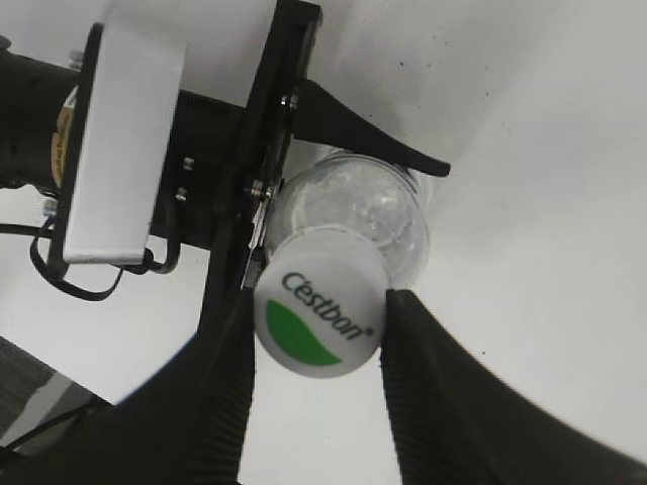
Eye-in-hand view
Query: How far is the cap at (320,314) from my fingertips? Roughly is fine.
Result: 1 centimetre
